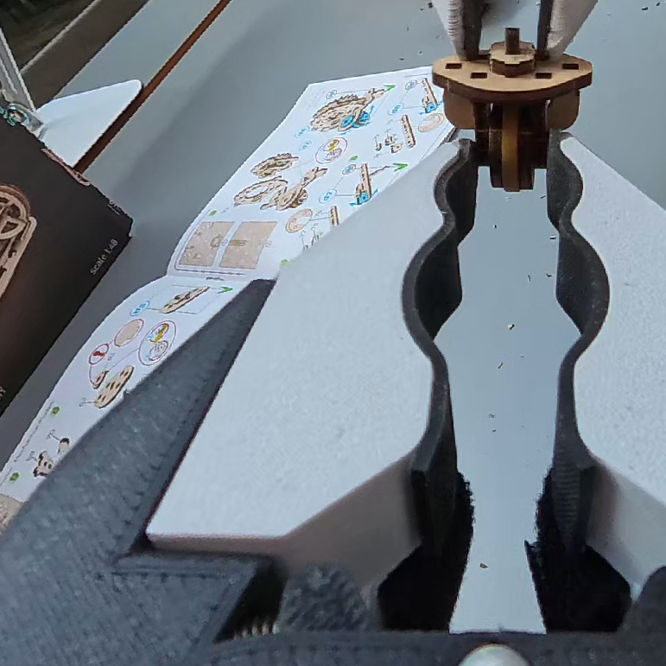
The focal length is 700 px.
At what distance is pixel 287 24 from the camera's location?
0.535m

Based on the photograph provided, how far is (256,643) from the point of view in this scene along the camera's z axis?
0.201ft

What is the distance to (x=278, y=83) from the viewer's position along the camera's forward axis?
47.6cm

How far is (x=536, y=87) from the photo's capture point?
0.121 meters

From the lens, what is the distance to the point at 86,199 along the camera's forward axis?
0.429 m
